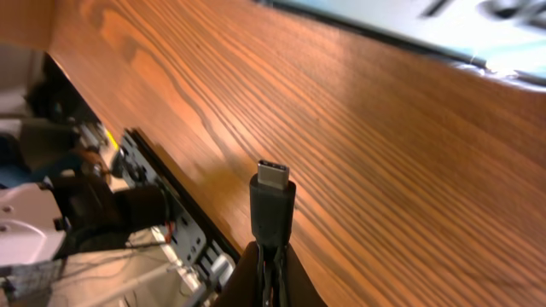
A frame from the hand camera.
### So how far away from us is the spot at (322, 138) in this picture?
Options: 28.1cm | 17.6cm
28.1cm

### The spot at (429, 139) from the spot at (456, 73), distance?
Options: 3.3cm | 5.4cm
5.4cm

### depth from camera for the spot at (15, 83)
Options: 1722.6cm | 377.9cm | 806.9cm | 177.0cm
177.0cm

### What distance separates the spot at (456, 73) from the camera?
Options: 9.3cm | 14.1cm | 32.4cm | 21.4cm
21.4cm

### What is the distance between the camera and the spot at (429, 139)?
Options: 22.8cm | 58.2cm | 36.5cm
22.8cm

### Estimate the camera's range to the spot at (499, 284).
Options: 46.1cm | 21.0cm | 31.2cm
21.0cm

